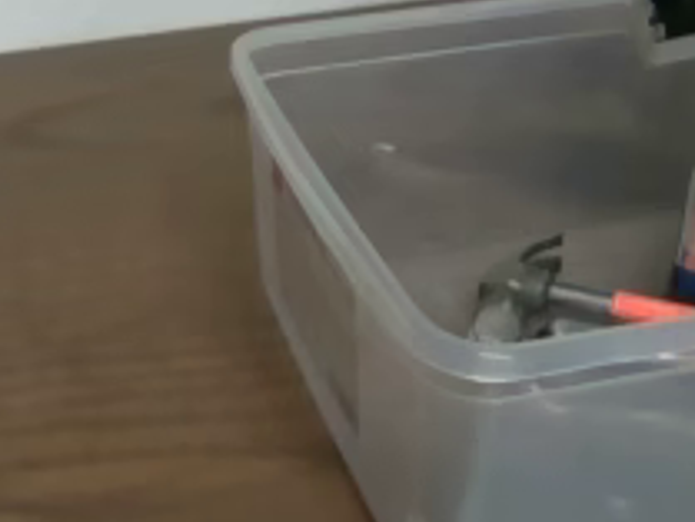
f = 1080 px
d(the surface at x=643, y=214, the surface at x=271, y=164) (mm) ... 198
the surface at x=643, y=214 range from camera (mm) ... 459
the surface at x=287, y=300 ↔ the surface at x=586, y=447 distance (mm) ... 124
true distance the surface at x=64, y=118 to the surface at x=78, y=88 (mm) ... 31
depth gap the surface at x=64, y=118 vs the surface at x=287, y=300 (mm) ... 156
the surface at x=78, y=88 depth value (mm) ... 547
